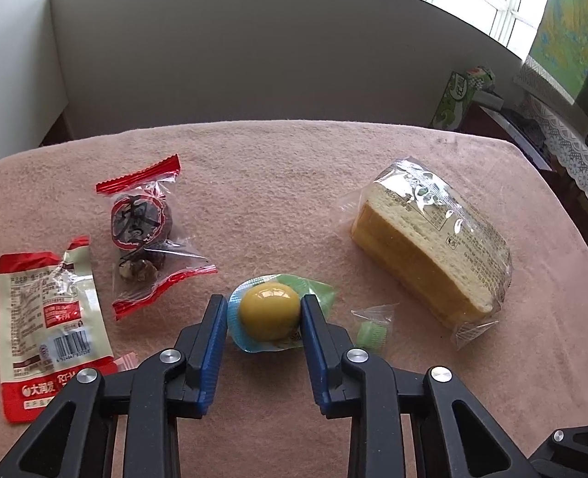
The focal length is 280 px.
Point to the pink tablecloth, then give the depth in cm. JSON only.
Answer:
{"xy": [315, 182], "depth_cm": 20.3}

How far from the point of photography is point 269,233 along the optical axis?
16.7 cm

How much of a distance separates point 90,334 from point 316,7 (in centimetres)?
71.2

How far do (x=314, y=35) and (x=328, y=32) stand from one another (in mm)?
38

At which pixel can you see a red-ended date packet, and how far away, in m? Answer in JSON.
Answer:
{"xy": [141, 228], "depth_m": 0.121}

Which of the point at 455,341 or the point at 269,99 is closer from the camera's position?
the point at 455,341

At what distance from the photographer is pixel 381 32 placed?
569 millimetres

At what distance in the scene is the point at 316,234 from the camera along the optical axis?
17.3cm

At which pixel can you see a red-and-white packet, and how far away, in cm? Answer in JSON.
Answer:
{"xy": [49, 315], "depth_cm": 9.5}

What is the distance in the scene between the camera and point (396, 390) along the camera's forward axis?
65 mm

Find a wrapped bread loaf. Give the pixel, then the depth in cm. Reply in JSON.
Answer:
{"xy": [434, 246], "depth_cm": 13.5}

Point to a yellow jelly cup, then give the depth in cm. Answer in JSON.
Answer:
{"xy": [269, 317], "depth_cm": 11.0}

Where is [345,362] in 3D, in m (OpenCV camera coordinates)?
(0.016, 0.036, 0.078)

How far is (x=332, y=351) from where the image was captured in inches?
3.24

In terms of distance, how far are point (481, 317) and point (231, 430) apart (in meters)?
0.137

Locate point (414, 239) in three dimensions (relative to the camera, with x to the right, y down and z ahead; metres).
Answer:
(0.064, 0.001, 0.139)

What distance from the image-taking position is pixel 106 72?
458mm

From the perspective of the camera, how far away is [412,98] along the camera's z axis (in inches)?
30.07

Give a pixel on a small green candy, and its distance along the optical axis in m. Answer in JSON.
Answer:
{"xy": [372, 331], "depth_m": 0.128}

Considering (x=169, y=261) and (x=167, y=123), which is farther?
(x=167, y=123)

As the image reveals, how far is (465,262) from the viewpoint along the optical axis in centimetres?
13.2

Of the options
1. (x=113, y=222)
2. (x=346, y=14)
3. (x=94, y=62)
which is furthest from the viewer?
(x=346, y=14)

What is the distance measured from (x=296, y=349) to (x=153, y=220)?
93 millimetres
